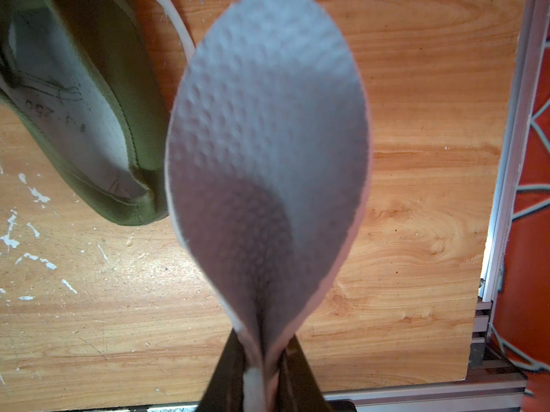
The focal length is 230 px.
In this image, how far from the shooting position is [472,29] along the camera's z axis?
20.9 centimetres

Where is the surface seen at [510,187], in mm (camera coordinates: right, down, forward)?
(269, -20, 280)

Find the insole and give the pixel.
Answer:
(267, 161)

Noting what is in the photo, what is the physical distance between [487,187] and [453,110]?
0.083m

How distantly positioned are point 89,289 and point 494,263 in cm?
45.6

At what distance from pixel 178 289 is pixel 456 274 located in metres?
0.299

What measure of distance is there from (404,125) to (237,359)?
0.757 feet

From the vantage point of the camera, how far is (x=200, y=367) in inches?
10.34

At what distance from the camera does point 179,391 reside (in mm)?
268

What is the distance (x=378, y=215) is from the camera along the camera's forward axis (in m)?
0.241

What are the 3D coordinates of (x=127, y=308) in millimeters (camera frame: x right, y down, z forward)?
(-157, 101, 239)

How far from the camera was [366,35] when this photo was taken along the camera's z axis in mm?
202

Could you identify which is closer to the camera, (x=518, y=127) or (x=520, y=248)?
(x=518, y=127)

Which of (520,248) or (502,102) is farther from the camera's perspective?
(520,248)

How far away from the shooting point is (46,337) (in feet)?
0.780

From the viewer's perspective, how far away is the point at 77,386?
0.835 ft

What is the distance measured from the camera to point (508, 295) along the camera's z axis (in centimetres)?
30.0
